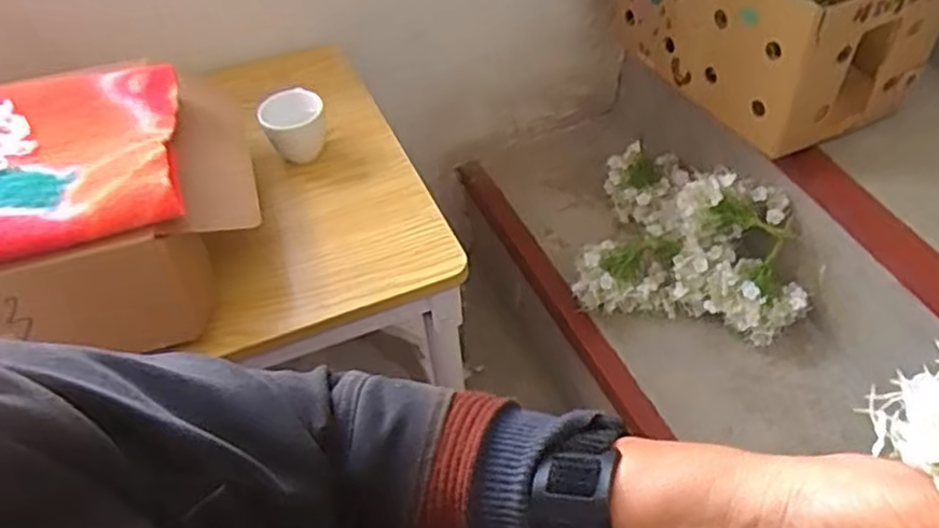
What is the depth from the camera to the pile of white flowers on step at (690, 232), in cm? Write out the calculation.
Opposite edges: (583, 249), (806, 316)
Real size across the line of sight ≈ 28.5 cm
Apparent size = √((806 - 583)² + (316 - 249)²) = 233 px
Focal length ≈ 750 px
Distance from the camera = focal length × real size / apparent size = 750 × 28.5 / 233 = 91.7 cm
